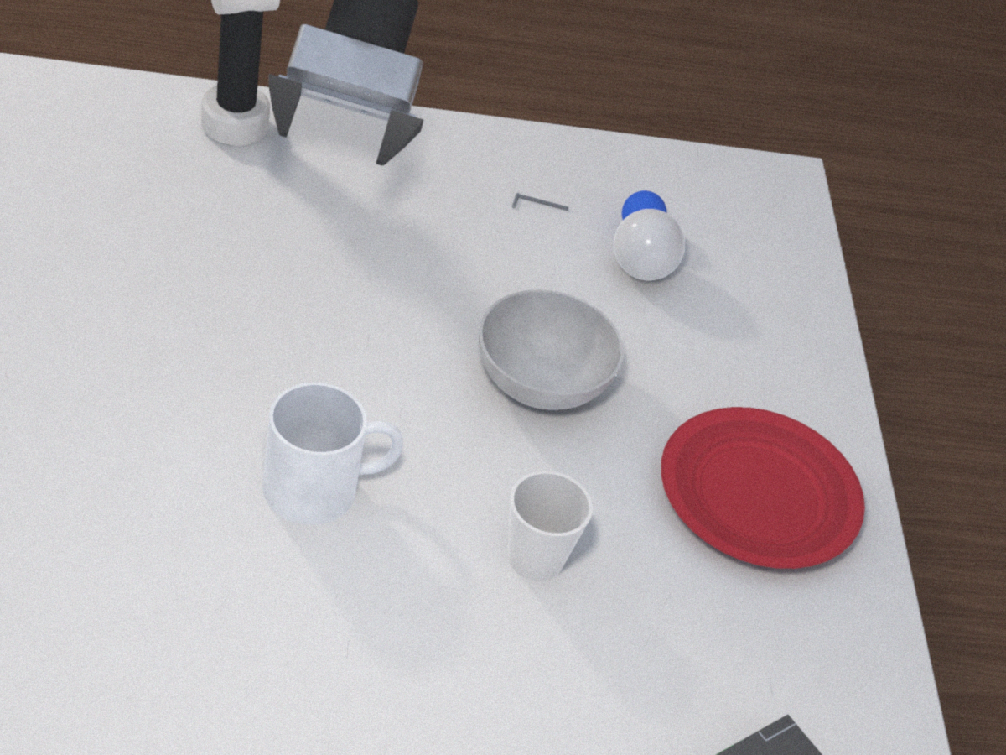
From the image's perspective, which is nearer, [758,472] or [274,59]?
[758,472]

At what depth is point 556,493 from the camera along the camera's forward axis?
1.456m

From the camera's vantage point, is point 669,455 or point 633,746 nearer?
point 633,746

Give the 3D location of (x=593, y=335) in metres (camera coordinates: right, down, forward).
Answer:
(0.086, -0.040, 1.635)

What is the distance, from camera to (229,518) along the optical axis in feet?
4.755

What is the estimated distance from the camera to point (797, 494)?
5.156 feet

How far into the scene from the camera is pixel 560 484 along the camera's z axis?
144.9cm

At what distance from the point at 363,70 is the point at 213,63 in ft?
5.052

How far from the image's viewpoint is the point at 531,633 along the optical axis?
4.655 ft

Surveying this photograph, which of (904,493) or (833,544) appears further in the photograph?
(904,493)

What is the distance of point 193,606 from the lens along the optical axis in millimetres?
1382

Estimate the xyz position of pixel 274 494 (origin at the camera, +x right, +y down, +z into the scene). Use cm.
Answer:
(-19.4, 9.9, 144.9)

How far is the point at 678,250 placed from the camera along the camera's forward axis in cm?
170.9

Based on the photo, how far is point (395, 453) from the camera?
1.471 metres

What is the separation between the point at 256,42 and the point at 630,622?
0.705 metres

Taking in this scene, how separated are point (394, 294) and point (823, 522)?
0.467m

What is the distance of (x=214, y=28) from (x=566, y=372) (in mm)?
1622
